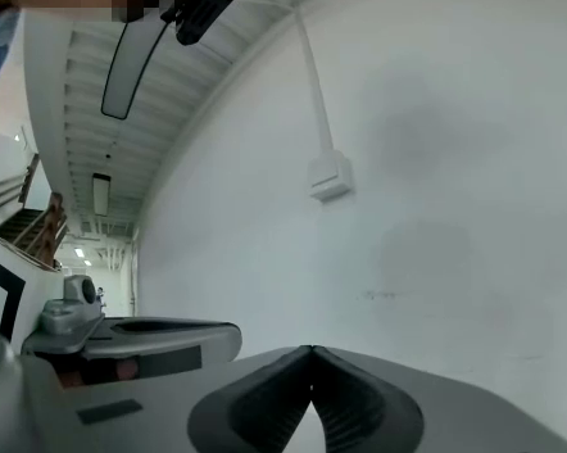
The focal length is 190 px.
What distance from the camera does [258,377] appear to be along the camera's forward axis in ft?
0.205

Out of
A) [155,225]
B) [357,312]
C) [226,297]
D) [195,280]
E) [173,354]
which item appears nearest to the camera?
[173,354]

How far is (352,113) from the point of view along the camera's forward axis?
1.368 feet

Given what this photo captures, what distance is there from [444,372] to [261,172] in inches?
26.73

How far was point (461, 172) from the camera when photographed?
243 millimetres

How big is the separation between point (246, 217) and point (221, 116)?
0.682m

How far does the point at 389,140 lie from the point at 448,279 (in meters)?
0.289

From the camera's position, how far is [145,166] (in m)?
2.063

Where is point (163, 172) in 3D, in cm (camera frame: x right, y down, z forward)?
(-118.8, -54.2, 181.6)

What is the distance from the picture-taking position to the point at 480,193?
0.712 ft

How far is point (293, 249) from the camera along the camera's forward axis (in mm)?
476

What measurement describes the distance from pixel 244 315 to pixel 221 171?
58.8 cm

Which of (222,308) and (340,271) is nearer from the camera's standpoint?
(340,271)

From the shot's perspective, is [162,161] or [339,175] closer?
[339,175]

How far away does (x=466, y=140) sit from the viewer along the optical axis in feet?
0.787

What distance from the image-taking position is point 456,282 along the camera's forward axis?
0.732ft

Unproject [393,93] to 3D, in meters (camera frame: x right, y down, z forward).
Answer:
(0.229, -0.308, 0.351)

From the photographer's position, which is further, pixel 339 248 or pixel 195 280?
pixel 195 280

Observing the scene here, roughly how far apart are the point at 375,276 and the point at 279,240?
0.271m

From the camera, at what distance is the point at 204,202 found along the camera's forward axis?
907 mm

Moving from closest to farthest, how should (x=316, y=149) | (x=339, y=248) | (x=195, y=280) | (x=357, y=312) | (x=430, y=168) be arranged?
(x=430, y=168) → (x=357, y=312) → (x=339, y=248) → (x=316, y=149) → (x=195, y=280)

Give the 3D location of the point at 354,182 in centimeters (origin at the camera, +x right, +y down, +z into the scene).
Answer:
(14.6, -9.4, 38.5)

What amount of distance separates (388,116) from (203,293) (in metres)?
0.906
